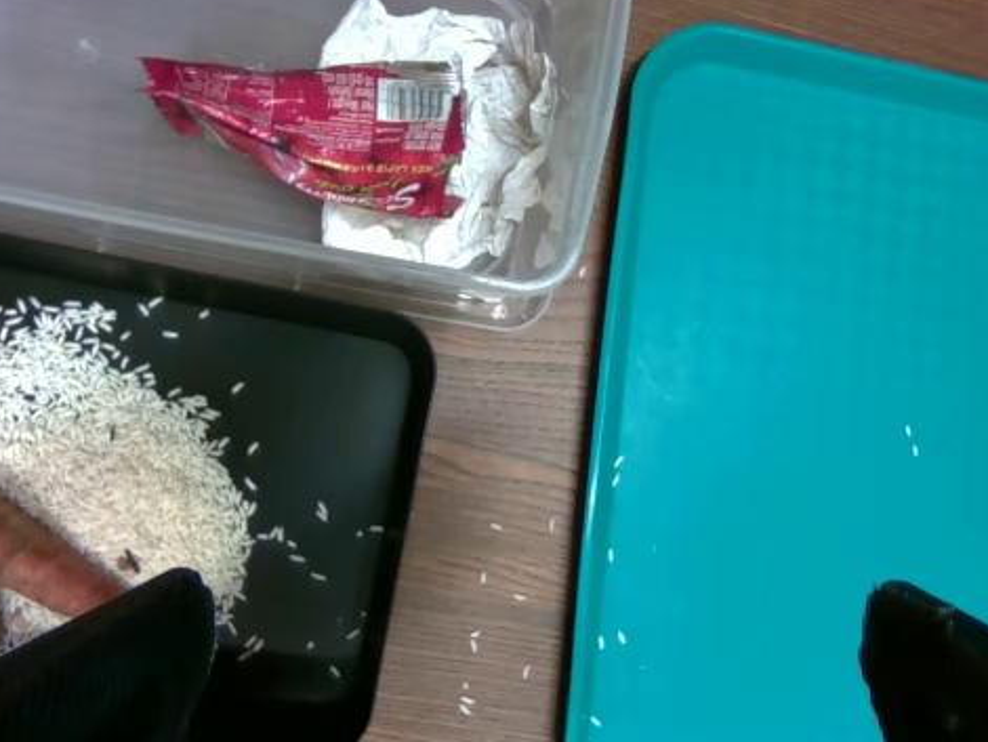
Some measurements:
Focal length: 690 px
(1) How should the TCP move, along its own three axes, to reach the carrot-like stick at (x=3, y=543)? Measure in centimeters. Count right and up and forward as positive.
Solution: (-21.9, -11.4, 14.4)
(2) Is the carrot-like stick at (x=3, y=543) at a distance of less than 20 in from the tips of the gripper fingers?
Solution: Yes
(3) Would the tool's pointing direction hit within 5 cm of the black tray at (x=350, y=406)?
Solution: No
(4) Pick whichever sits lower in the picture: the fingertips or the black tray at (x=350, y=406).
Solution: The fingertips
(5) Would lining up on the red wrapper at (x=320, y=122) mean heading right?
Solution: No
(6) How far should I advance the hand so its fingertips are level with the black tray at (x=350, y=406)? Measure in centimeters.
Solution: 20.7
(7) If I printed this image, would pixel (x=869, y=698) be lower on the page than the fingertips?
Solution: Yes
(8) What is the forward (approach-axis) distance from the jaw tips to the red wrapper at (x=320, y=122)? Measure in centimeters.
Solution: 22.3
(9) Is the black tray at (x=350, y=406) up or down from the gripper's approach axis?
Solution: down
